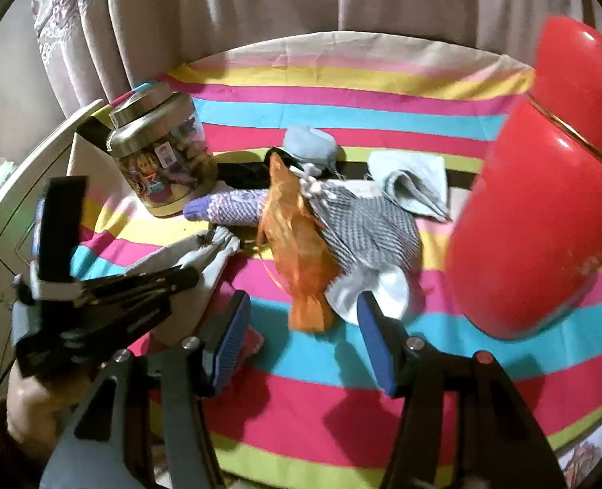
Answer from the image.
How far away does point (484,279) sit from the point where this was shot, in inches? 5.4
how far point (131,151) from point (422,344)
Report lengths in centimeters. 32.3
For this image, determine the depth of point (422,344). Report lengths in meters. 0.076
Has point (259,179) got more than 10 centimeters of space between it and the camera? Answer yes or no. yes
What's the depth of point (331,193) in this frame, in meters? 0.221
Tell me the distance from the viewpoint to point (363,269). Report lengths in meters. 0.179
